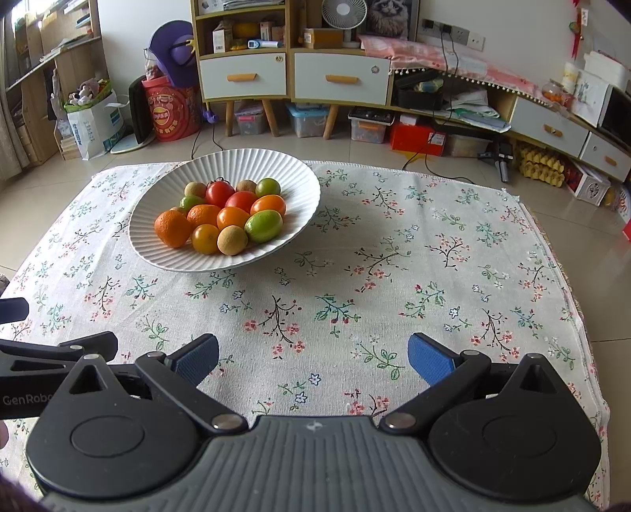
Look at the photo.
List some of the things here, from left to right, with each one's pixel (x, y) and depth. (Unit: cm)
- white plastic bag: [96, 129]; 109.6 cm
- orange fruit: [172, 227]; 24.8 cm
- red bucket: [175, 112]; 112.5 cm
- green tomato: [187, 202]; 29.4 cm
- orange fruit: [199, 215]; 26.8 cm
- orange fruit: [204, 238]; 24.9 cm
- red tomato: [217, 192]; 30.5 cm
- orange fruit: [228, 216]; 26.3 cm
- red tomato: [244, 200]; 29.1 cm
- clear plastic storage box: [251, 120]; 115.2 cm
- green tomato: [263, 226]; 24.9 cm
- green tomato: [266, 186]; 30.3 cm
- orange tomato: [276, 203]; 27.2 cm
- white fluted bowl: [301, 192]; 30.7 cm
- clear plastic storage box: [310, 122]; 113.8 cm
- clear plastic storage box: [368, 125]; 110.5 cm
- red box: [423, 139]; 107.4 cm
- yellow egg carton: [536, 163]; 102.4 cm

